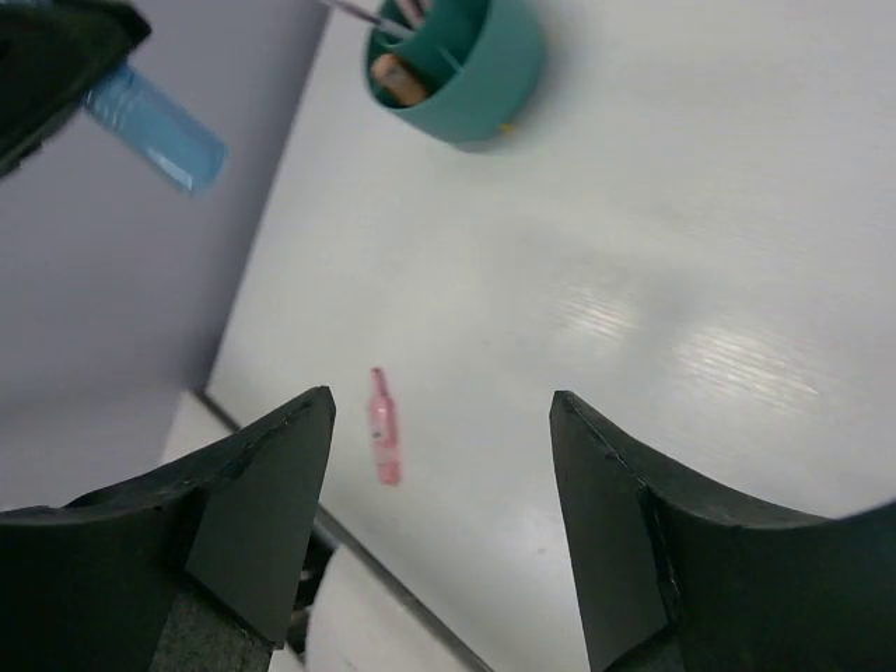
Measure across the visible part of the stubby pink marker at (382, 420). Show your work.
Real size: about 11.7 cm
Edge pixels: (377, 368), (390, 485)
Size in the image = sqrt((390 - 377)^2 + (485 - 368)^2) = 118 px
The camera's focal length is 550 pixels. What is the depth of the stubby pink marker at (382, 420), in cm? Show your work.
Depth = focal length * real size / size in the image = 550 * 11.7 / 118 = 54.5 cm
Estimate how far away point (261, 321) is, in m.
0.722
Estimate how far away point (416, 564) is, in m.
0.503
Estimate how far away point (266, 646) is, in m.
0.101
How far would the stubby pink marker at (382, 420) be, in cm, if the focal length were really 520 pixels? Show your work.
Depth = focal length * real size / size in the image = 520 * 11.7 / 118 = 51.6 cm
